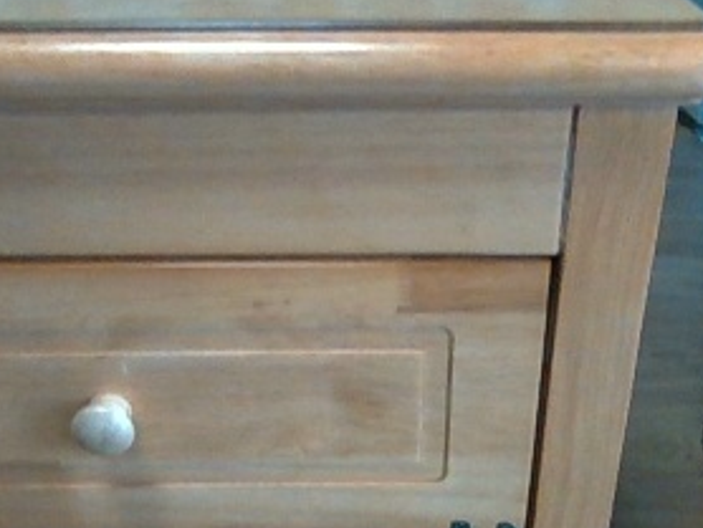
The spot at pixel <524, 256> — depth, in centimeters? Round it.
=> 40 centimeters.
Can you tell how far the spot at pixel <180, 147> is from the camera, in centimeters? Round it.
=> 37 centimeters.
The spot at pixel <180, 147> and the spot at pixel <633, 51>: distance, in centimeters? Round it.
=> 16 centimeters.
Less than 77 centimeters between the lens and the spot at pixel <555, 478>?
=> Yes.
